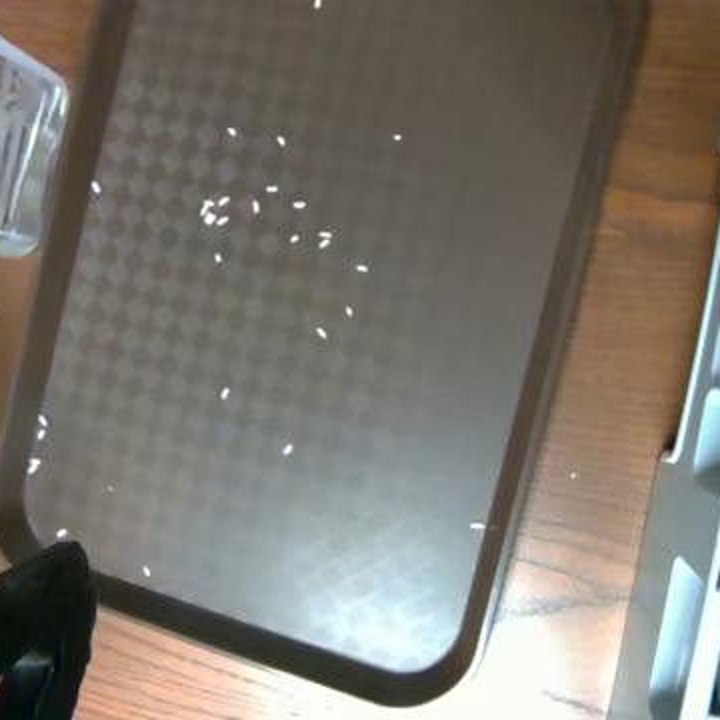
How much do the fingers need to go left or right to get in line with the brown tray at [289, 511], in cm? Left: 8.0 cm
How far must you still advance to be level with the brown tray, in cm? 21.6 cm
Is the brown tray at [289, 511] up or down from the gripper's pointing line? Down
